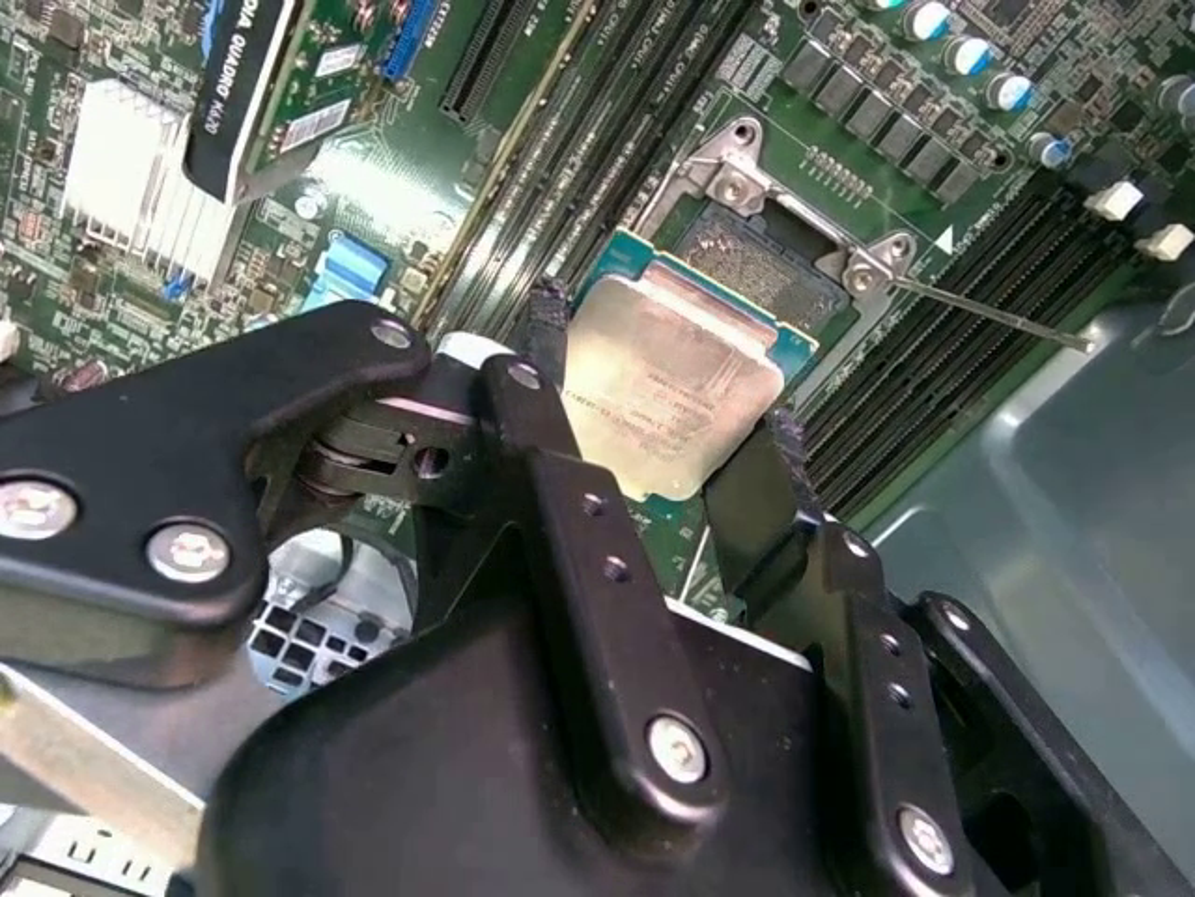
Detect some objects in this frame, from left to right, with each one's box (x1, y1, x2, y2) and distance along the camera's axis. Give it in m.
- green motherboard: [0, 0, 1195, 516]; 0.202 m
- silver heat sink: [60, 78, 235, 282]; 0.204 m
- black memory slot: [441, 0, 536, 123]; 0.185 m
- metal CPU socket: [564, 263, 786, 501]; 0.142 m
- black memory slot: [808, 178, 1132, 516]; 0.229 m
- cylindrical capacitor: [943, 36, 991, 77]; 0.177 m
- cylindrical capacitor: [986, 73, 1033, 112]; 0.180 m
- cylindrical capacitor: [1029, 133, 1074, 170]; 0.187 m
- white plastic connector: [1085, 181, 1145, 222]; 0.183 m
- white plastic connector: [1137, 222, 1195, 262]; 0.187 m

